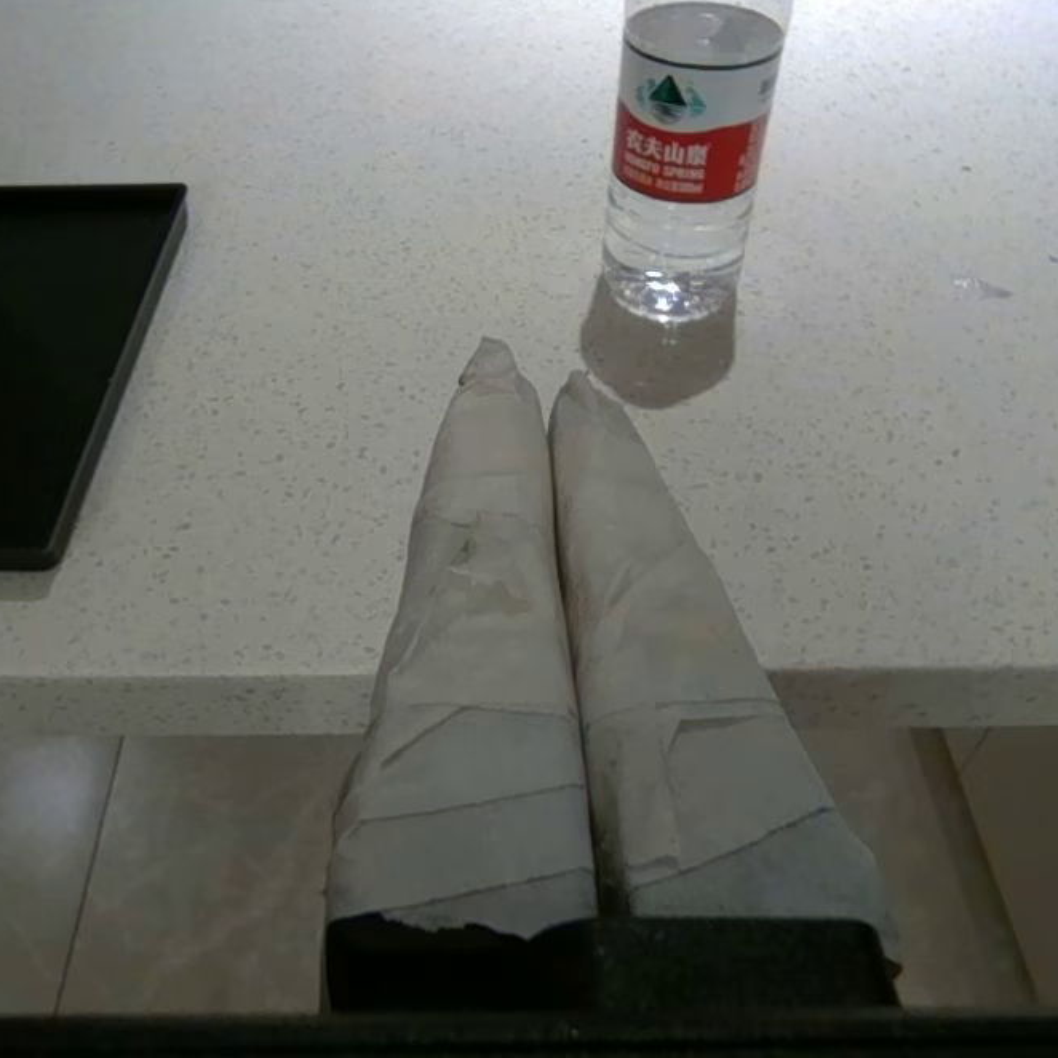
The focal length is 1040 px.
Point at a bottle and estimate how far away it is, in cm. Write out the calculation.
Position in the image: (681, 88)
Edges: (618, 104), (768, 118)
Size in pixels = sqrt((768 - 618)^2 + (118 - 104)^2) = 151 px
Actual size ≈ 5.7 cm
Distance = focal length * actual size / size in pixels = 1040 * 5.7 / 151 = 39.3 cm
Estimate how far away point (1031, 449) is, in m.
0.40
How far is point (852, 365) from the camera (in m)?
0.44
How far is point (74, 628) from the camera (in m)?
0.35
